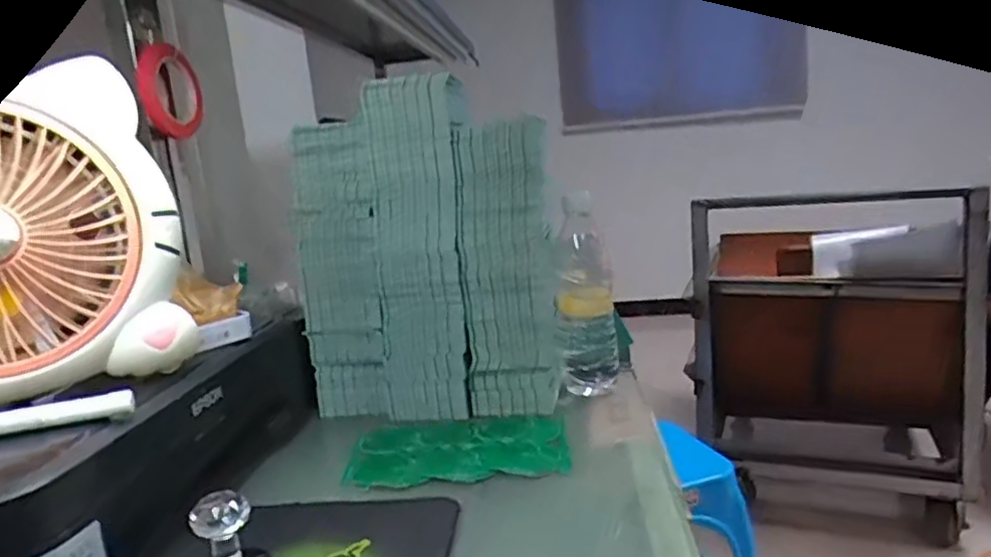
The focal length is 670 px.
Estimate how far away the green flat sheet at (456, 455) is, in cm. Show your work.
Opposite edges: (349, 461), (568, 442)
Real size ≈ 21.5 cm
Apparent size = √((568 - 349)² + (461 - 442)²) = 220 px
Distance = focal length · real size / apparent size = 670 · 21.5 / 220 = 65.5 cm
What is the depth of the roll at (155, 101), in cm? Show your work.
Opposite edges: (154, 42), (184, 139)
Real size ≈ 13.2 cm
Apparent size = √((184 - 154)² + (139 - 42)²) = 102 px
Distance = focal length · real size / apparent size = 670 · 13.2 / 102 = 86.7 cm
